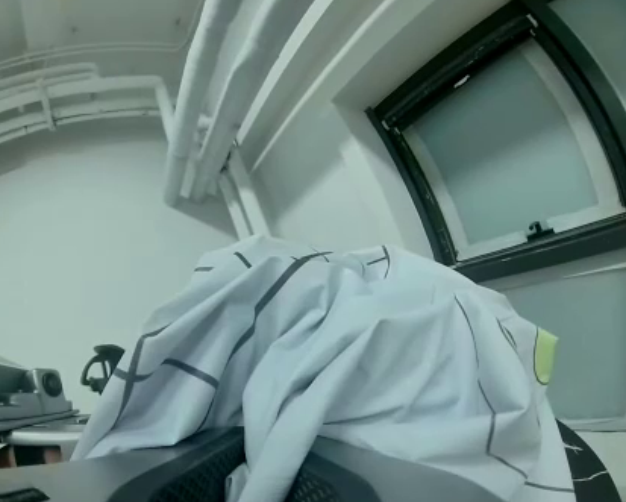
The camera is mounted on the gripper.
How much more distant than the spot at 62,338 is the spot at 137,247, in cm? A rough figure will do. Seen from the camera, the spot at 137,247 lies further off than the spot at 62,338 by about 46 centimeters.
